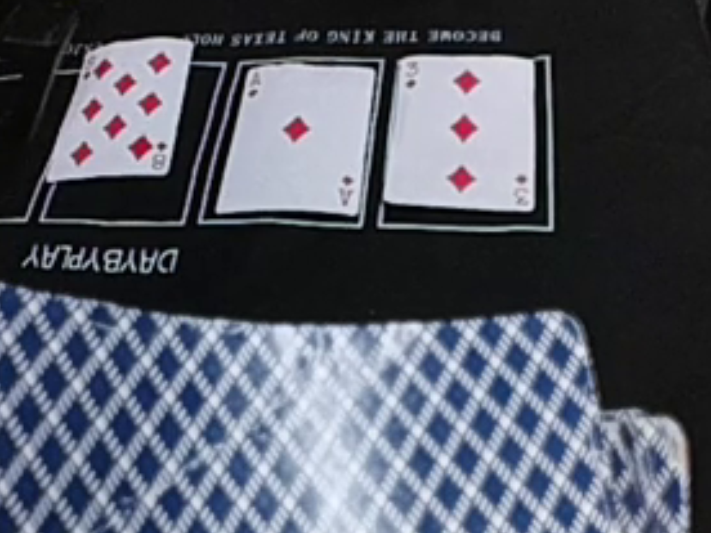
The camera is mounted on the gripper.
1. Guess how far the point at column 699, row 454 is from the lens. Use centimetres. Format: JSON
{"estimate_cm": 28.0}
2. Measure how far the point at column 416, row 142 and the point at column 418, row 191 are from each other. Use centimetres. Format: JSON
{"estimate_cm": 2.6}
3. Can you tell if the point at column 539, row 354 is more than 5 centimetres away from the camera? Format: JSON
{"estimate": true}
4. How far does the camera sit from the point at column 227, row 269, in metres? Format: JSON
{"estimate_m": 0.356}
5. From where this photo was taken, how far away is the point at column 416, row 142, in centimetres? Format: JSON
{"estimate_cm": 37.4}
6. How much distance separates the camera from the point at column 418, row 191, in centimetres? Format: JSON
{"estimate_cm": 36.2}
